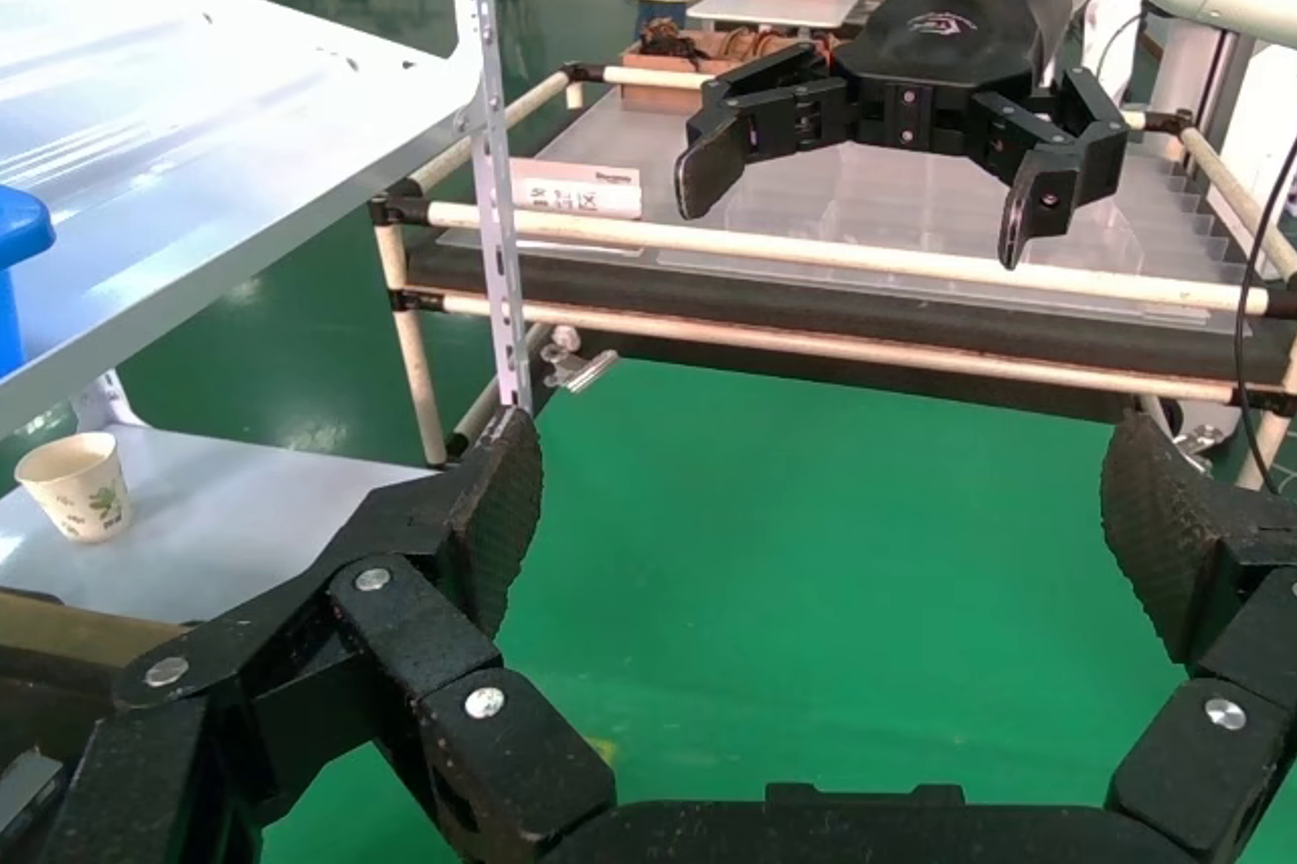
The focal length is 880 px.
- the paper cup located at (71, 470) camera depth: 76.9 centimetres
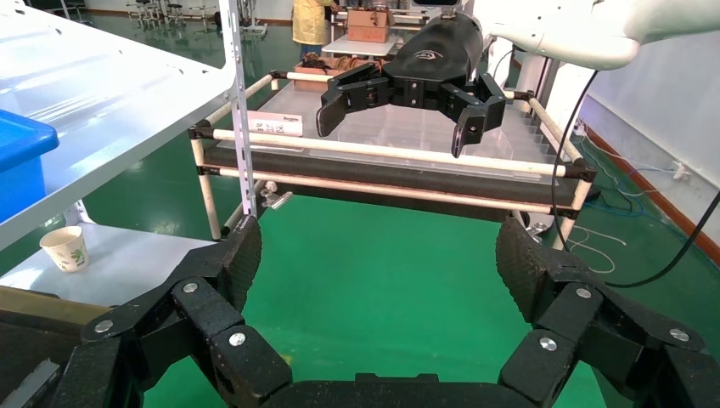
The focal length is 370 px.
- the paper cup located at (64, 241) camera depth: 76.9 centimetres
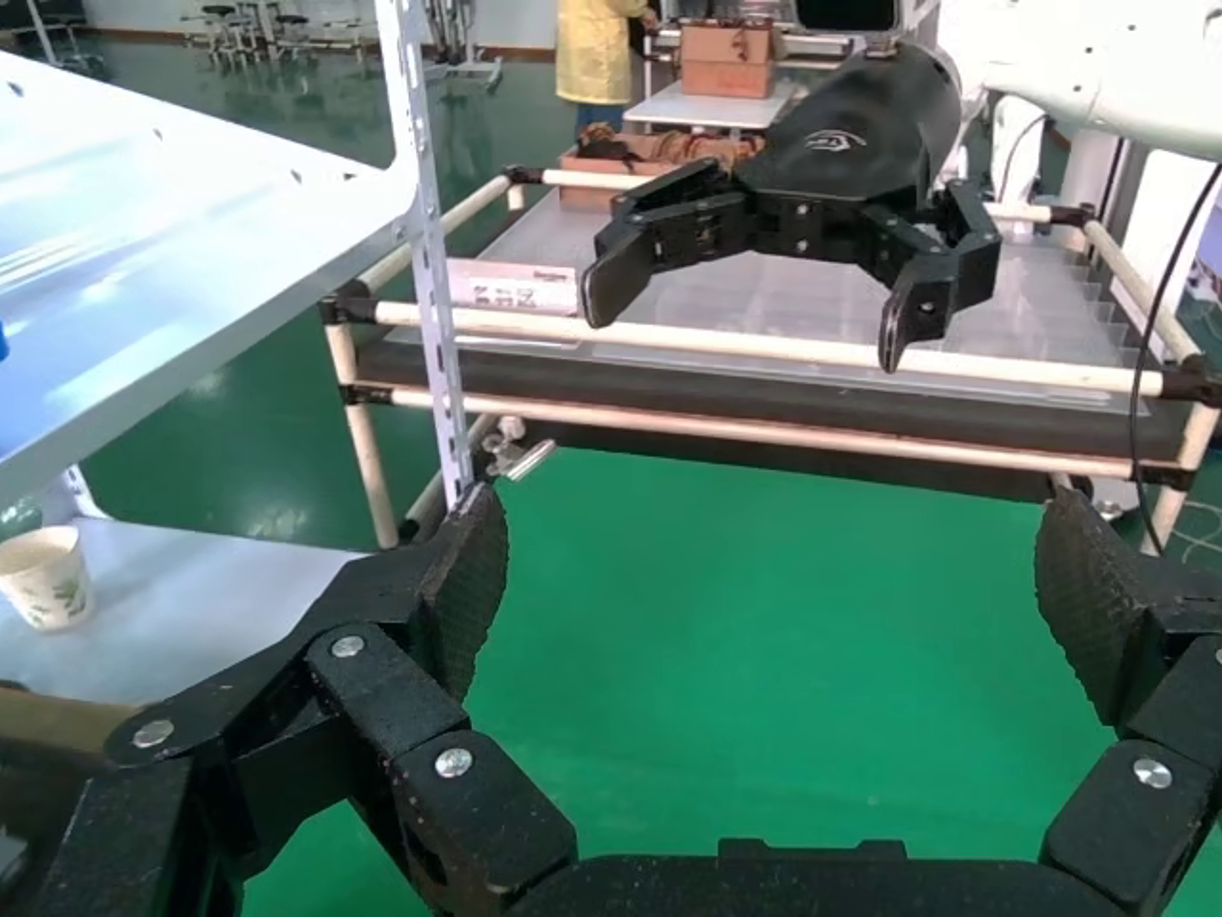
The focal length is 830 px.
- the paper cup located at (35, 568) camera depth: 75.6 centimetres
